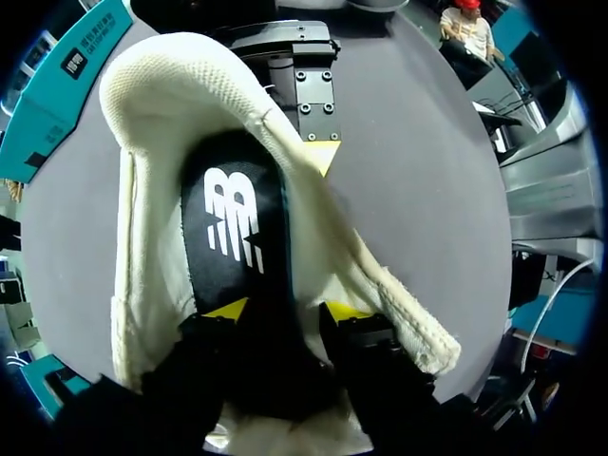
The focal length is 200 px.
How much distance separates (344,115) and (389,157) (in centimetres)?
5.2

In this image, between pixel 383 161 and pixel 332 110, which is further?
pixel 383 161

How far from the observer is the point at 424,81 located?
162mm

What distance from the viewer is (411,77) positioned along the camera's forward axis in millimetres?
161

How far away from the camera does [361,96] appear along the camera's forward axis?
153 mm

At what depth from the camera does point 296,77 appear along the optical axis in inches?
3.36

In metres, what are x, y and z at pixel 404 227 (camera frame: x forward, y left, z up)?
(0.146, -0.088, 0.000)

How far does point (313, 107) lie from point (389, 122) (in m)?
0.106

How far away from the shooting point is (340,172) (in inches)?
5.75

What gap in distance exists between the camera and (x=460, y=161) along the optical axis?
0.156 metres

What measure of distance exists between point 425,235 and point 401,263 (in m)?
0.035

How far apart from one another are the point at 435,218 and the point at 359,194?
7.9 cm

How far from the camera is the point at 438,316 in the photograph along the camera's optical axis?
0.143 m

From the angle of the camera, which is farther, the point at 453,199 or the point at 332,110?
the point at 453,199

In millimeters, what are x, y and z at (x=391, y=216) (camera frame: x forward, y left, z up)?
(146, -76, 9)

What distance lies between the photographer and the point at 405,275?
144 mm

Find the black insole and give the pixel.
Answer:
(233, 218)
